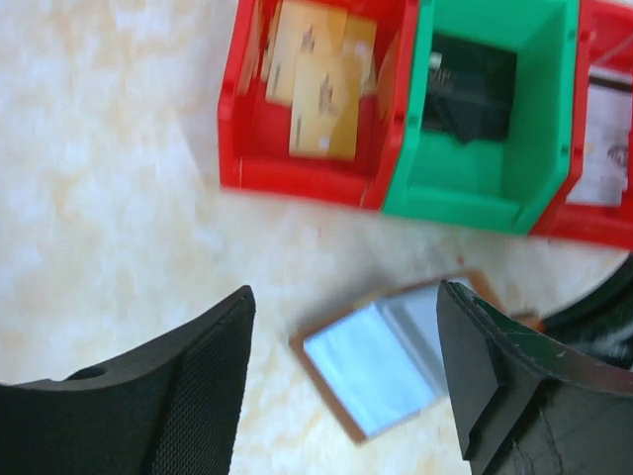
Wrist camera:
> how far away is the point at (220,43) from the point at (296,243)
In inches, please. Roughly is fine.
~7 inches
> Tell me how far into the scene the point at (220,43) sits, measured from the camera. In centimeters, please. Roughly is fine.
~36 centimeters
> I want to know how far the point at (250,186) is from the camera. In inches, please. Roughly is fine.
~12 inches
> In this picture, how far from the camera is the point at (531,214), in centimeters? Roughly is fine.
~31 centimeters
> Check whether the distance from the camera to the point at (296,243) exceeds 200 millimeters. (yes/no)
Yes
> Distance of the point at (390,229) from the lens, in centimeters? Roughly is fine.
~35 centimeters
